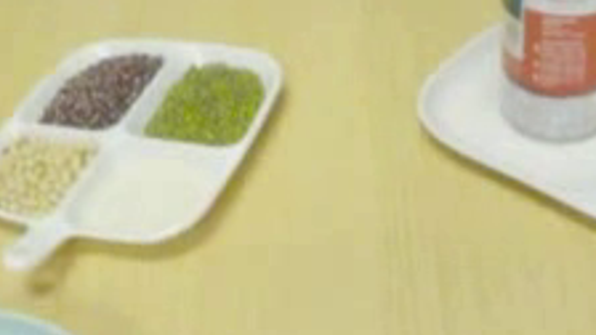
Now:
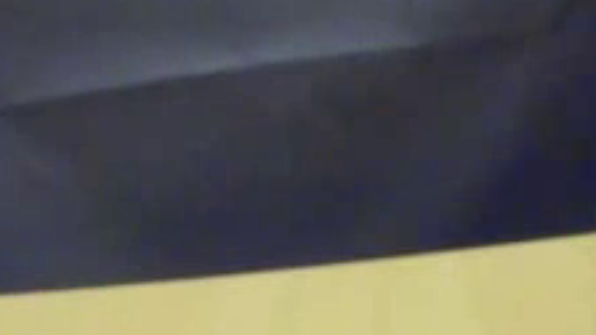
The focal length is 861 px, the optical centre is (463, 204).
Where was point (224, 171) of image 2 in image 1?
out of view
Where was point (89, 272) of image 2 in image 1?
out of view
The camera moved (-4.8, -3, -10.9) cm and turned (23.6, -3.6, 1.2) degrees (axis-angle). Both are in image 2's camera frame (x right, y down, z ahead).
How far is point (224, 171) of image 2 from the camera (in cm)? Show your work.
In image 1: out of view, so can't triangulate
Depth by eye ≈ 91.8 cm
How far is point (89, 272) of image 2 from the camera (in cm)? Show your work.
In image 1: out of view, so can't triangulate
Depth by eye ≈ 93.4 cm
